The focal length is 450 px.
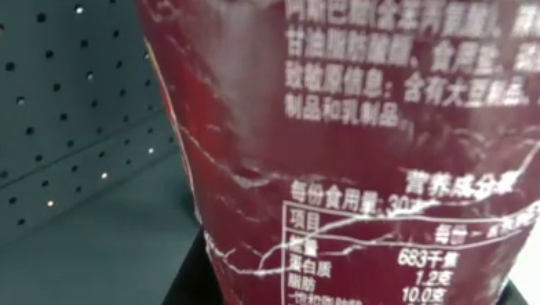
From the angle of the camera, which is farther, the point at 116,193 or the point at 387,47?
the point at 116,193

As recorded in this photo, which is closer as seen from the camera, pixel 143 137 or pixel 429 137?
pixel 429 137

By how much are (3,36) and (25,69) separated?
24mm

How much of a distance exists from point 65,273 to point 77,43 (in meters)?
0.153

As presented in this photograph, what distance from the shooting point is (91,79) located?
323 mm

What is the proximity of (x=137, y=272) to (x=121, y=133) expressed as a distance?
0.376 feet

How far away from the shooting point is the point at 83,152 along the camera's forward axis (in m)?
0.345

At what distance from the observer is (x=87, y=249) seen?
0.325 metres

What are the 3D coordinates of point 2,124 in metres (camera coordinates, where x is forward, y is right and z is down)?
(0.286, -0.164, -0.016)

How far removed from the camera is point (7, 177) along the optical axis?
0.301 meters

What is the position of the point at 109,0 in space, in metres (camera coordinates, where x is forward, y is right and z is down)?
(0.309, -0.105, -0.099)

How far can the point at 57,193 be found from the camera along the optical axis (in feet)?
1.105

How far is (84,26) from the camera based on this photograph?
303 mm

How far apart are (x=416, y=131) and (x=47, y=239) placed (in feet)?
1.107

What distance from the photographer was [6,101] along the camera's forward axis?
28.1 centimetres

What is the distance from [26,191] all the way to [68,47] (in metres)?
0.102

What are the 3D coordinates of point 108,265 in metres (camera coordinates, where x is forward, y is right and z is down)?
(0.319, -0.114, 0.081)

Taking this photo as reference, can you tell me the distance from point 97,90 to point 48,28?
0.185ft

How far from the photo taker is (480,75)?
3.8cm

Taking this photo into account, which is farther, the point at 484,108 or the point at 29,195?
the point at 29,195

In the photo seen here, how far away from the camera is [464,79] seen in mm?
38
